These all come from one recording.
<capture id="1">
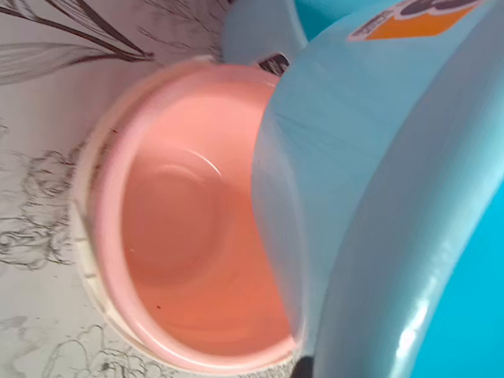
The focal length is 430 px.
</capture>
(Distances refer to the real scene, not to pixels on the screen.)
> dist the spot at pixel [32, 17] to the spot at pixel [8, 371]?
Just about 29.6 centimetres.
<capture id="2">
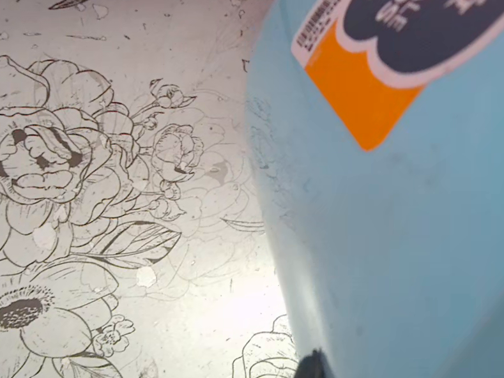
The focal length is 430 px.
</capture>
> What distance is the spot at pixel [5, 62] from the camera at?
About 25.6 centimetres.
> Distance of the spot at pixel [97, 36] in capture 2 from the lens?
About 25.5 centimetres.
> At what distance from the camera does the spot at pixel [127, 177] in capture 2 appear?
That's 27.2 centimetres.
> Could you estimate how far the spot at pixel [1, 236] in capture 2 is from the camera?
Its depth is about 27.5 centimetres.
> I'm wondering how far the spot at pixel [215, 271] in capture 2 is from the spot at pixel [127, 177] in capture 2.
Around 7.5 centimetres.
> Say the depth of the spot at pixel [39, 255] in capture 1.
It's roughly 44.7 centimetres from the lens.
